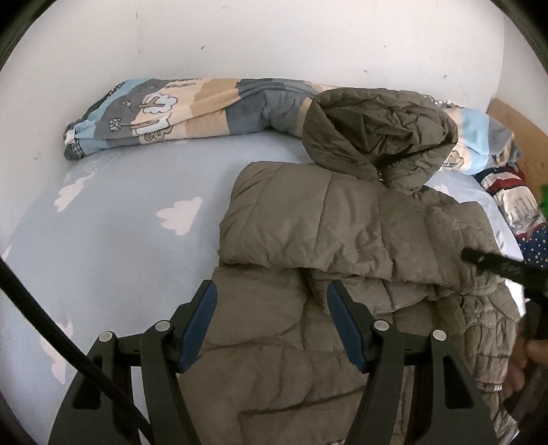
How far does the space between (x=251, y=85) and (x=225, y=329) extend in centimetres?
52.2

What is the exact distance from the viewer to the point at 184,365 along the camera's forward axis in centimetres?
6.1

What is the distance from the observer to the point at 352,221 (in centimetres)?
20.4

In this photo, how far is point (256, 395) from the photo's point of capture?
0.13 meters

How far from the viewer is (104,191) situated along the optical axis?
1.139 feet

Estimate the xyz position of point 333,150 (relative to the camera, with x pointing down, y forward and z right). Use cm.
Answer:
(-14.3, 35.4, 10.9)

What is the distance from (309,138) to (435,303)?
0.33m

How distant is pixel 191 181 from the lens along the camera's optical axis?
1.204 ft

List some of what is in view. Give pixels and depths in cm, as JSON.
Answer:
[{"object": "folded sleeve", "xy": [325, 233], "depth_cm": 19.7}, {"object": "jacket", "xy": [291, 359], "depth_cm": 15.3}]

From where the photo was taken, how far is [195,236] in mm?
281

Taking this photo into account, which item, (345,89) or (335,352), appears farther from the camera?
(345,89)

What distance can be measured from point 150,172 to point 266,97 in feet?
1.05

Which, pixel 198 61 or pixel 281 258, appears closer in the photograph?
pixel 281 258

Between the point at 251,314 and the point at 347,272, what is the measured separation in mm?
92

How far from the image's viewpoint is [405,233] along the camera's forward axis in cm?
19.2

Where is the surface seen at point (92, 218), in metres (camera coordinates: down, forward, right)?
(-0.019, 0.293, -0.345)

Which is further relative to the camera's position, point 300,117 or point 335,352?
point 300,117

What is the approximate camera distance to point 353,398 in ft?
0.42
